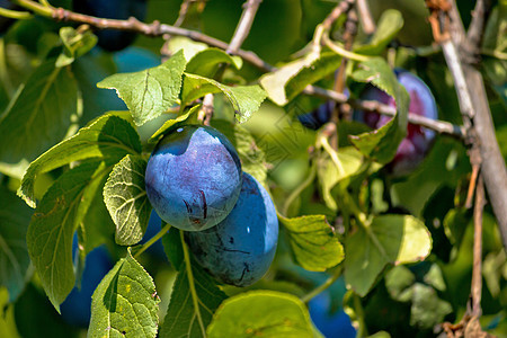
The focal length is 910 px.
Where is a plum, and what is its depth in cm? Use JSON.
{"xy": [240, 238], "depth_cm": 34.3}
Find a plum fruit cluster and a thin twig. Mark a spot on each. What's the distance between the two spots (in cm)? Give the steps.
Plum fruit cluster: at (213, 203), depth ≈ 32.1 cm
Thin twig: at (478, 248), depth ≈ 40.9 cm
Offset across the image ≈ 11.8 cm
Depth offset = 40.9 - 32.1 = 8.8 cm
Straight-line distance = √(offset across the image² + depth offset²) = √(11.8² + 8.8²) = 14.7 cm
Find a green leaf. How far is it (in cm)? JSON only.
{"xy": [60, 229], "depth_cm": 35.7}
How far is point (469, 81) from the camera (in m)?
0.447
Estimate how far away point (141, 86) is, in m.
0.335
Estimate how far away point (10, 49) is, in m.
0.501
